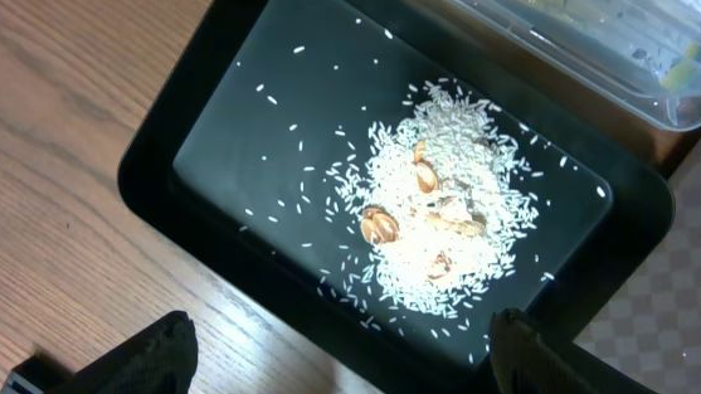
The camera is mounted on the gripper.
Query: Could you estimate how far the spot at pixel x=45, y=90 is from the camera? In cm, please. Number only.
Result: 28.3
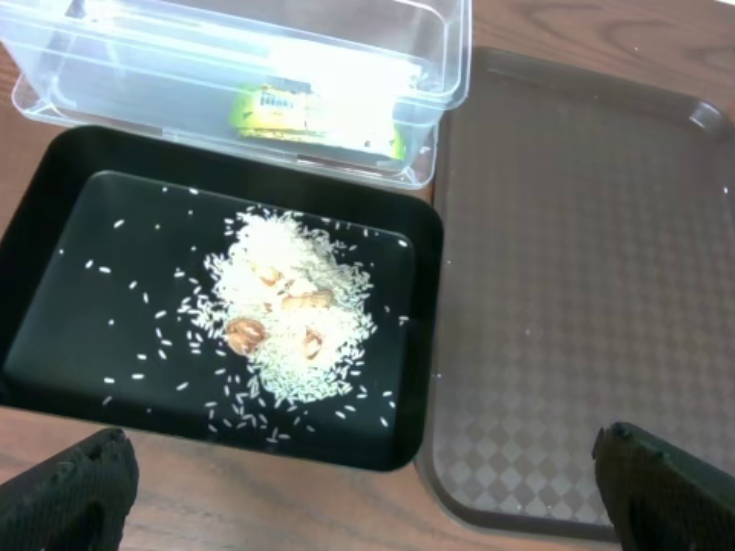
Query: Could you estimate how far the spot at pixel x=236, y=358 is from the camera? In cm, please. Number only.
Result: 33.0
